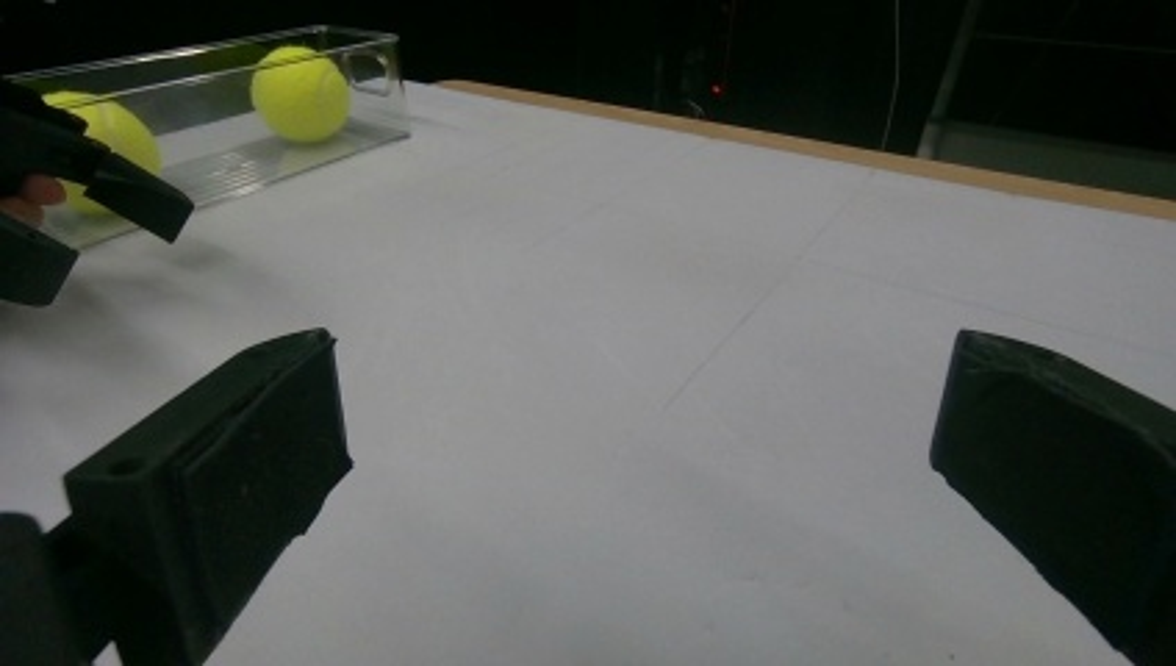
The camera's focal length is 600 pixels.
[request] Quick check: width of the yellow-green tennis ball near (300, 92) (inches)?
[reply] I'd say 2.5 in.
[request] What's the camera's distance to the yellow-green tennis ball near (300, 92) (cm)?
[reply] 38.5 cm from the camera.
